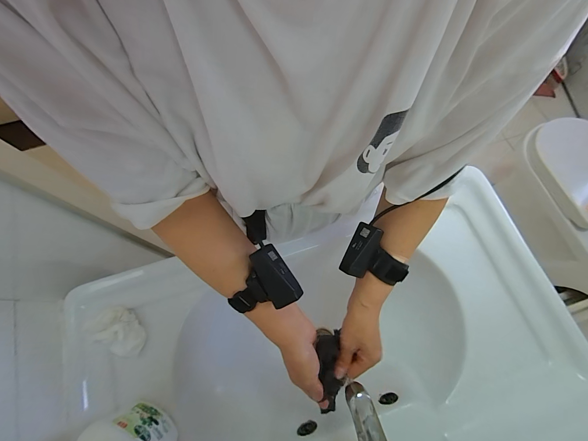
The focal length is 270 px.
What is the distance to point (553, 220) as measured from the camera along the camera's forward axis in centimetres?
95.7

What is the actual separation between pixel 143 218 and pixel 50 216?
342 mm

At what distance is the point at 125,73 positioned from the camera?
6.12 inches

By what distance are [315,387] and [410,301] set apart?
26.3cm

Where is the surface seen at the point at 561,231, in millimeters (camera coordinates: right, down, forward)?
(918, 39, 938)

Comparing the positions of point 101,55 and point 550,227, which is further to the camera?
point 550,227

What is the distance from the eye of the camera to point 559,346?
0.439 m

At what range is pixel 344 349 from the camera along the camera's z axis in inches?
15.10

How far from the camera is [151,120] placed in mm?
182

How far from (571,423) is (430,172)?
42.9 cm

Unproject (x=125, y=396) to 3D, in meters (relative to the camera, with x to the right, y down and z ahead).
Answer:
(-0.257, 0.268, 0.415)

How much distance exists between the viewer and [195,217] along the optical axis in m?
0.290

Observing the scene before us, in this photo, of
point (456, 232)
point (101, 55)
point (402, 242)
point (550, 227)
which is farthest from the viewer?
point (550, 227)

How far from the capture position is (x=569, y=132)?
1.209m

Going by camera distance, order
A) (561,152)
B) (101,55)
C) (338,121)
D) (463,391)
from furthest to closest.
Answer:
(561,152) > (463,391) > (338,121) > (101,55)

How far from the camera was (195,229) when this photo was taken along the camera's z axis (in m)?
0.288

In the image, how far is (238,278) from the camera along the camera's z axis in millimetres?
310

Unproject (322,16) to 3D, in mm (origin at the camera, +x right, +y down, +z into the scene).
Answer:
(16, -110, 147)

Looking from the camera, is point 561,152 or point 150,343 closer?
point 150,343

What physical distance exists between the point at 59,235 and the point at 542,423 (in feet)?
2.714

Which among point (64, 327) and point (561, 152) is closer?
point (64, 327)

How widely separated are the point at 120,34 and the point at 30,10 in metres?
0.035

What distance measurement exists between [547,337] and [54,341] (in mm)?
786
